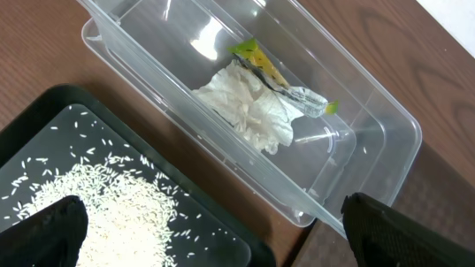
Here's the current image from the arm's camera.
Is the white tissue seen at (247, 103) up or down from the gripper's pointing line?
down

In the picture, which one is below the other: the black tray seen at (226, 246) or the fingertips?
the black tray seen at (226, 246)

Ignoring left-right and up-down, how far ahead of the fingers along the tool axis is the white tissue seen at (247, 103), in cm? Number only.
19.8

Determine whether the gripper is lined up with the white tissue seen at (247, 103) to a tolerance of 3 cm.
no

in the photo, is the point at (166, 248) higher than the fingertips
no

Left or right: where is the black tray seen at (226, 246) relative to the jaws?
right

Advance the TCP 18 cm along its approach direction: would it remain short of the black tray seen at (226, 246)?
no

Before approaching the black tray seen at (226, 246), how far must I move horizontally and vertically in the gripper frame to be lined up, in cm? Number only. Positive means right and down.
1.6, 19.0

